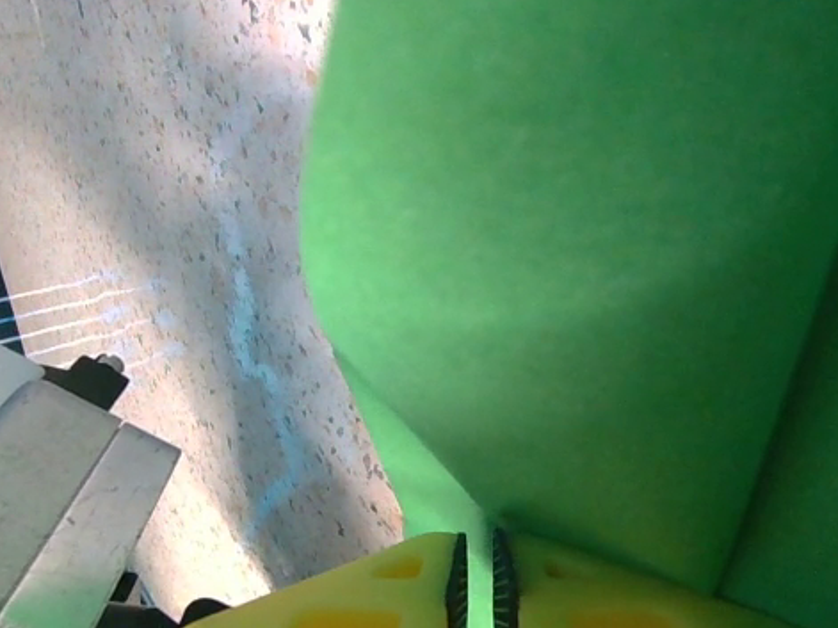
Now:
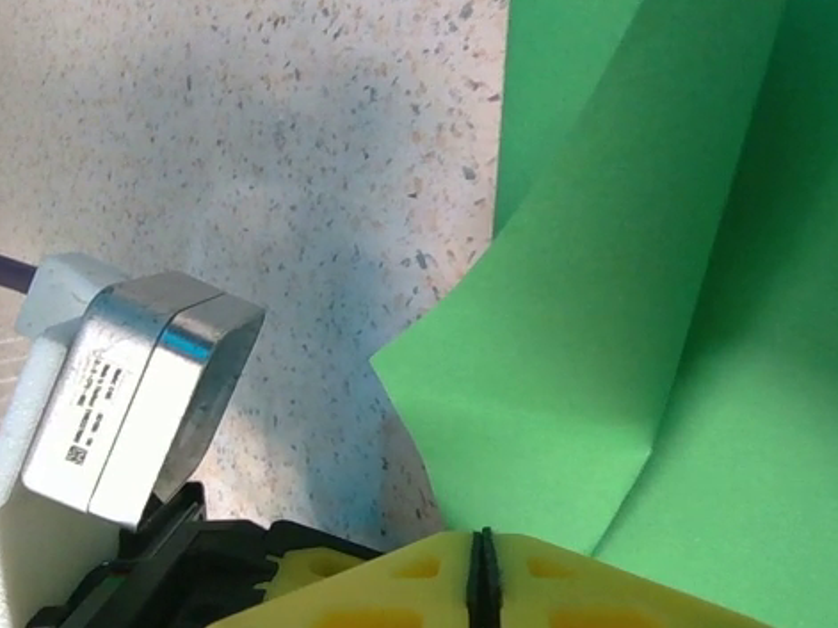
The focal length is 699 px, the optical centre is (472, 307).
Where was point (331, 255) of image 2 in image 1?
[246, 248]
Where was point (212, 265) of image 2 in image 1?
[144, 244]
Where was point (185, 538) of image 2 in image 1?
moved
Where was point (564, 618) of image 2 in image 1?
on the gripper
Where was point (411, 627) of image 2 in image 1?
on the gripper
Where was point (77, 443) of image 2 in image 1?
out of view
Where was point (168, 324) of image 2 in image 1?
moved
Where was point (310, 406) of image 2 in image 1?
[257, 434]
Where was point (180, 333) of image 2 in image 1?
moved
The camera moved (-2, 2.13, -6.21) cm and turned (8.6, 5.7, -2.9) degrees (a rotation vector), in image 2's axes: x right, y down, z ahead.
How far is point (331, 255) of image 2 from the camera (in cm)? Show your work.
Match in image 1: (246, 248)
Lens distortion: small
Corrected for the turn = (246, 248) rotated by (-8.6, -5.7, 2.9) degrees = (168, 339)
Disparity in x = 168 - 331 = -163 px
Pixels from centre = 168 - 472 = -304 px
Depth = (focal length * move right - pixels from centre * move ahead) / disparity = (699 * (-2) - (-304) * (-6.21)) / (-163) = (-1398 - 1887.84) / (-163) = -3285.84 / (-163) = 20.2 cm
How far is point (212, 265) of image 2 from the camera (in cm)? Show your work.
Match in image 1: (144, 244)
Lens distortion: small
Corrected for the turn = (144, 244) rotated by (-8.6, -5.7, 2.9) degrees = (57, 329)
Disparity in x = 57 - 212 = -155 px
Pixels from centre = 57 - 472 = -415 px
Depth = (focal length * move right - pixels from centre * move ahead) / disparity = (699 * (-2) - (-415) * (-6.21)) / (-155) = (-1398 - 2577.15) / (-155) = -3975.15 / (-155) = 25.6 cm
